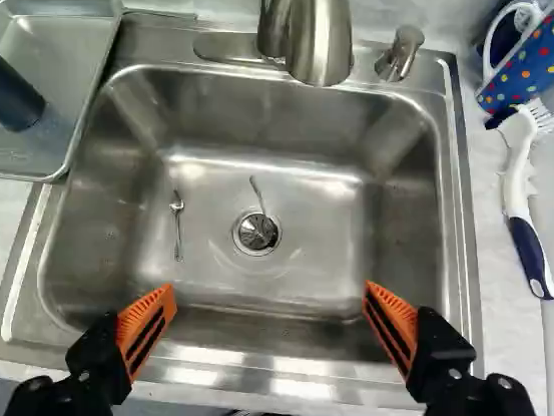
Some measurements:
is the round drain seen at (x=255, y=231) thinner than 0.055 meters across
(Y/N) N
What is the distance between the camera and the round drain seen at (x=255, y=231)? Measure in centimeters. about 54.7 centimeters
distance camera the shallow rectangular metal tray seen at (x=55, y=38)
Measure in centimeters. about 38.5 centimeters
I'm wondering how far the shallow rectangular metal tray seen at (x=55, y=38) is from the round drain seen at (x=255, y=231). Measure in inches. about 19.1 inches
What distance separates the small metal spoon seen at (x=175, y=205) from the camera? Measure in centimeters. about 53.9 centimeters
